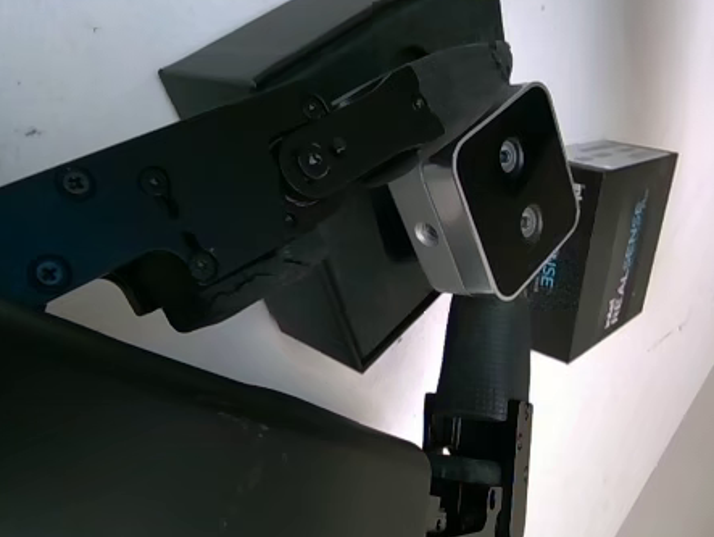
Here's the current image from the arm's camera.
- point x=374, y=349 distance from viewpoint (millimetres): 180
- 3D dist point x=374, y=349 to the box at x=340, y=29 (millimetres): 86
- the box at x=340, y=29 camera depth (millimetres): 139
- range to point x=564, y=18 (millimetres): 274
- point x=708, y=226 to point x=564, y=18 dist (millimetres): 341
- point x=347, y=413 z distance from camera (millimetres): 245
